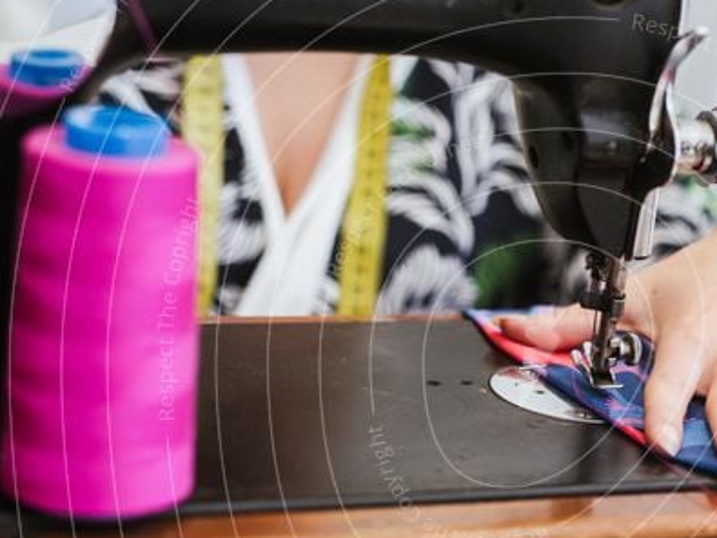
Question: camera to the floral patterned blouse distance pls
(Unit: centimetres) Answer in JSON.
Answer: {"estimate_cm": 105.3}

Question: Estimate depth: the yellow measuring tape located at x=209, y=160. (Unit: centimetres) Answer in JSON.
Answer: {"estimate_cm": 99.9}

